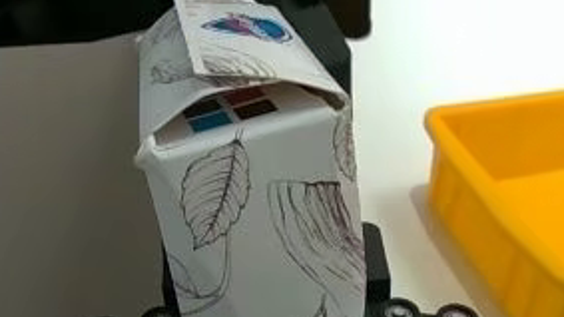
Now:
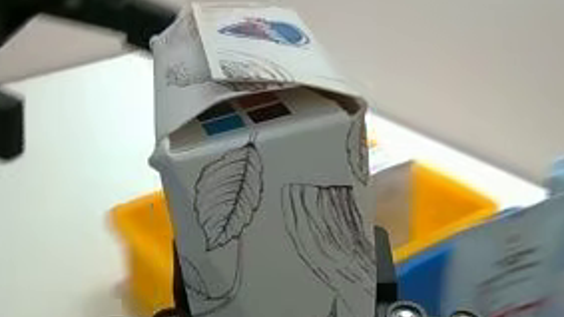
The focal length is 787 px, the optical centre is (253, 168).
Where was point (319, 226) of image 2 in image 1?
moved
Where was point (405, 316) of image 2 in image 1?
on the gripper
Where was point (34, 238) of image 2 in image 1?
hidden
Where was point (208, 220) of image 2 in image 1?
moved
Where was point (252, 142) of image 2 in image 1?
moved
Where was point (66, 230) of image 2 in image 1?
[372, 118]
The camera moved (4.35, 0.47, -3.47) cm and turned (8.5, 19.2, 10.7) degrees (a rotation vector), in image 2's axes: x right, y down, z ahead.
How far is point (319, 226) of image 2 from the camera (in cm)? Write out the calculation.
Same point in image 1: it moved, so can't triangulate
Estimated depth: about 12.7 cm
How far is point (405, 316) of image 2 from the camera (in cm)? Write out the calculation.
Same point in image 1: it moves with the camera, so can't triangulate
Estimated depth: about 15.8 cm
